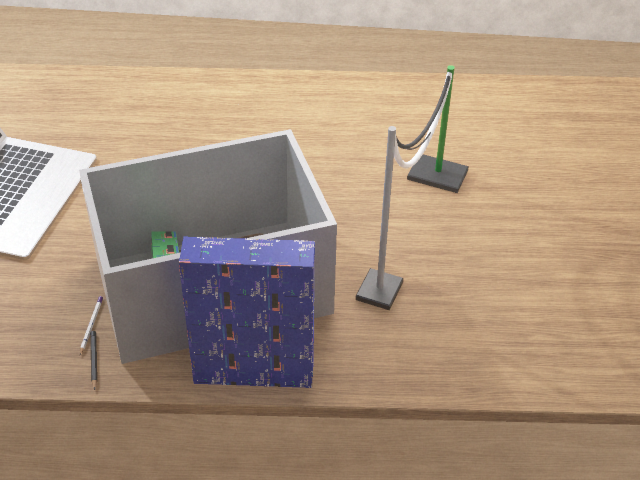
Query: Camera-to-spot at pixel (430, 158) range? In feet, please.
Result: About 6.8 feet.
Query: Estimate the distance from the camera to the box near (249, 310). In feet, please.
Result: About 5.1 feet from the camera.
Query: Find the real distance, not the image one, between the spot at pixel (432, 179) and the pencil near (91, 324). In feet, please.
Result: It's about 2.4 feet.
